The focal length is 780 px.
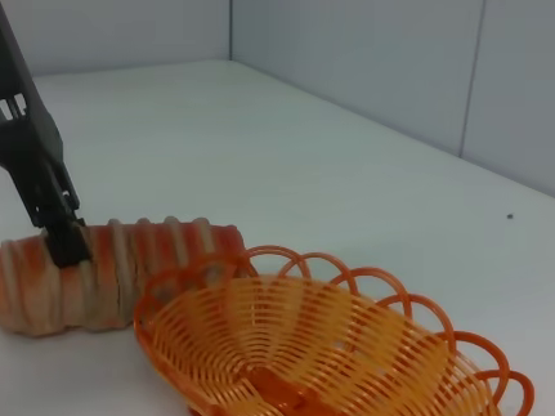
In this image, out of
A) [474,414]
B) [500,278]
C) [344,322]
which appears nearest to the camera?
[474,414]

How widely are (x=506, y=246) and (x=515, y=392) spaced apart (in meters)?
0.160

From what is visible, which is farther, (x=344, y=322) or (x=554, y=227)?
(x=554, y=227)

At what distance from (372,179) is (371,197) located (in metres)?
0.037

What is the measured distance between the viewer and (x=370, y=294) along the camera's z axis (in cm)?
43.9

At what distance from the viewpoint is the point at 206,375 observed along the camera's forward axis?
0.334 m

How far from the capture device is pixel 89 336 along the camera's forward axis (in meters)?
0.392

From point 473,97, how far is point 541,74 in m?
0.070

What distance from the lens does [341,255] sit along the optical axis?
0.485 meters

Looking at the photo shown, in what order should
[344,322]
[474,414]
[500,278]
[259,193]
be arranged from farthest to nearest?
1. [259,193]
2. [500,278]
3. [344,322]
4. [474,414]

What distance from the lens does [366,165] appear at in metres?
0.638

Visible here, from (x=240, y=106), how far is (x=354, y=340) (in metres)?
0.477

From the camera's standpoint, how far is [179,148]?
664 mm

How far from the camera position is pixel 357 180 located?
604 mm

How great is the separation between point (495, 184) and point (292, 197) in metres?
0.159

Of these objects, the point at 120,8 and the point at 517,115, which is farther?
the point at 120,8

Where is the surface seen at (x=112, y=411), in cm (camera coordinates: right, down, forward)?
(-7.2, 8.9, 33.8)

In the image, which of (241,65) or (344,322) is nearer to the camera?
(344,322)

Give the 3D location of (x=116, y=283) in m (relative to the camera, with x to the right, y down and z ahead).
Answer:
(-0.079, 0.038, 0.381)

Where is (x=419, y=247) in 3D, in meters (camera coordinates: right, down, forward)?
(0.090, 0.025, 0.498)

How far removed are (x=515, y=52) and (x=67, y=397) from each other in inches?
16.37

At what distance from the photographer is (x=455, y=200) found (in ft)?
1.880

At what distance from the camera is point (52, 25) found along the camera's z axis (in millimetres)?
853
